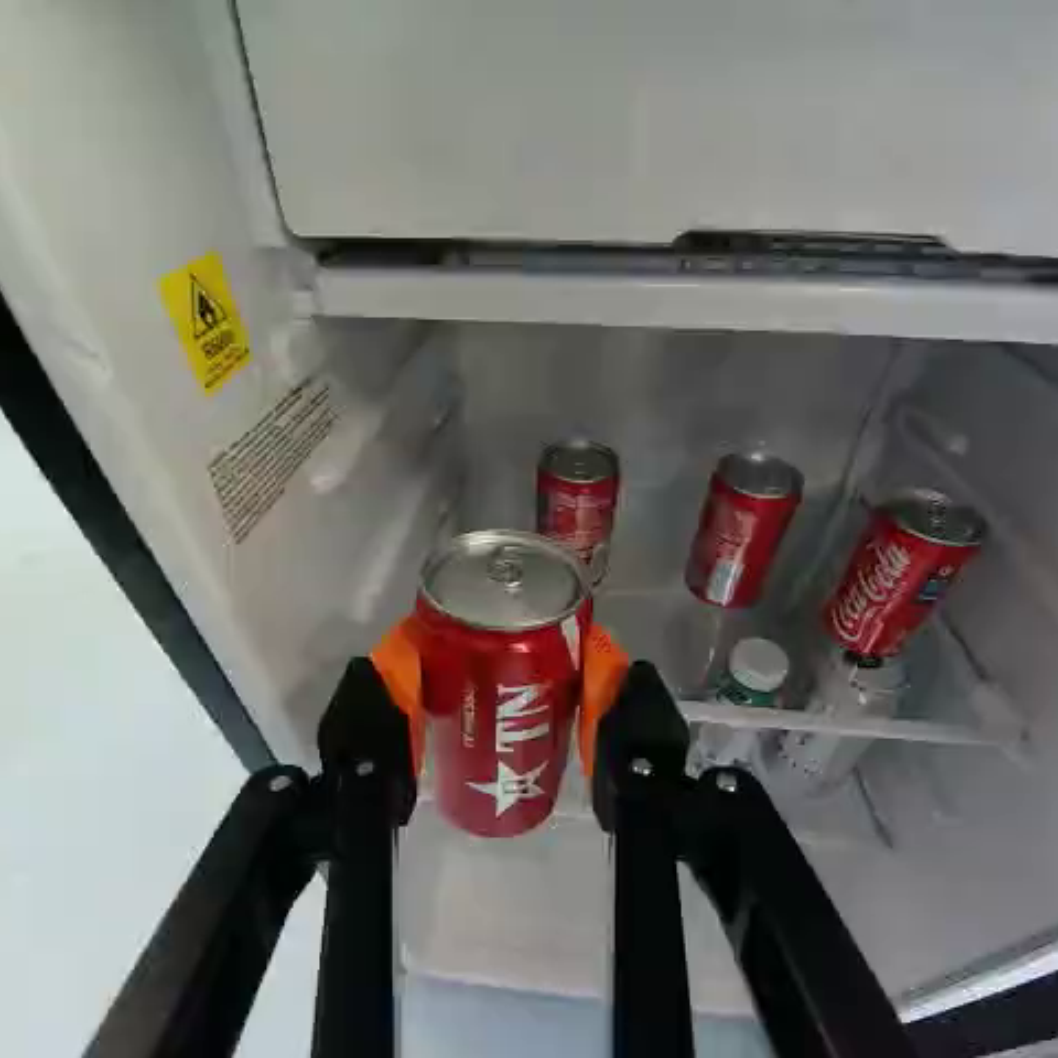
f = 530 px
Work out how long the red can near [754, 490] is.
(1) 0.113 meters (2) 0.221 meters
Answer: 1
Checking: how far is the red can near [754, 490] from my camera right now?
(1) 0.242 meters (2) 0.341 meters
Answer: 2
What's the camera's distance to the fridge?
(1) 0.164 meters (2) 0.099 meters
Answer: 1
